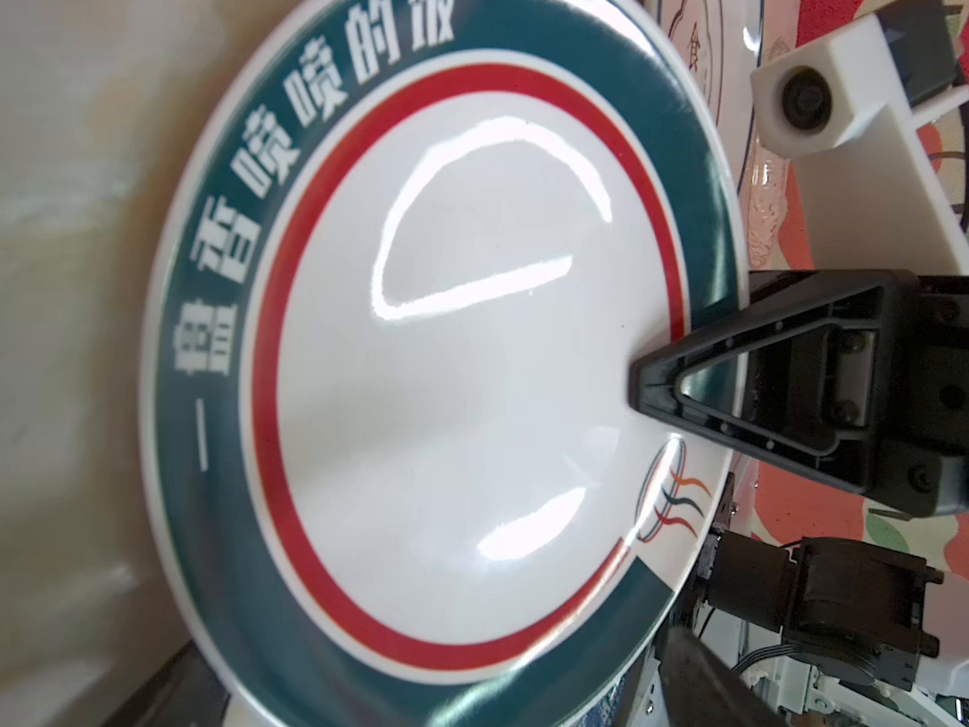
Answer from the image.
- you're the gripper. is the plate seen at x=453, y=217 less than 2 in from your fingertips? Format: JSON
- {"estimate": false}
